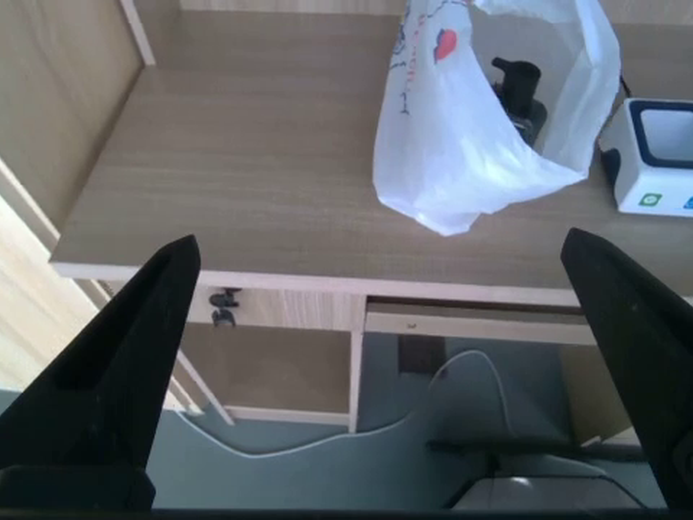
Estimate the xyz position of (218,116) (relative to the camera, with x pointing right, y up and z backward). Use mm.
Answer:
(-158, 175, -588)

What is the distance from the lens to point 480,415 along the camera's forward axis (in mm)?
1077

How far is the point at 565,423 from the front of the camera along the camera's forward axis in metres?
1.074

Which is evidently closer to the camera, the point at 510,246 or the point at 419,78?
the point at 419,78

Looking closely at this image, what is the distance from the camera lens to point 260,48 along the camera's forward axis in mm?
676

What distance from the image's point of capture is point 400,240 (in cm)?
48.5

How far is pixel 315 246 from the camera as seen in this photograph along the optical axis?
47.7 centimetres

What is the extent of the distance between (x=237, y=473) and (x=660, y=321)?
1058 millimetres

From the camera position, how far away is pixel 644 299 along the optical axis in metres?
0.097

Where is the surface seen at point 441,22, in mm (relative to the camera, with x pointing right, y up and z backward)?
(79, 200, -411)

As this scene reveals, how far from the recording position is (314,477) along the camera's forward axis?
1002mm

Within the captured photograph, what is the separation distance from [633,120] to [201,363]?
2.307 feet

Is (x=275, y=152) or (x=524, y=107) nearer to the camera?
(x=524, y=107)

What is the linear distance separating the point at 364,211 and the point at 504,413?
0.774 metres

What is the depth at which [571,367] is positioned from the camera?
1.098 m

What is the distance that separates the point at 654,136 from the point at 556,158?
0.478ft

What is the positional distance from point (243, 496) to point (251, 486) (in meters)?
0.025

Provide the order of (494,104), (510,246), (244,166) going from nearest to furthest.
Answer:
(494,104) < (510,246) < (244,166)

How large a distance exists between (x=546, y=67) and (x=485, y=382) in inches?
31.12

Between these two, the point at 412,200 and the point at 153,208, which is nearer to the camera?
the point at 412,200

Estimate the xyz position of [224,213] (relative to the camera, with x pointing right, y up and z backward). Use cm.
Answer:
(-12.9, 4.8, -50.0)

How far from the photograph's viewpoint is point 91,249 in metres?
0.471

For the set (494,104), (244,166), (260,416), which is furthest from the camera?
(260,416)
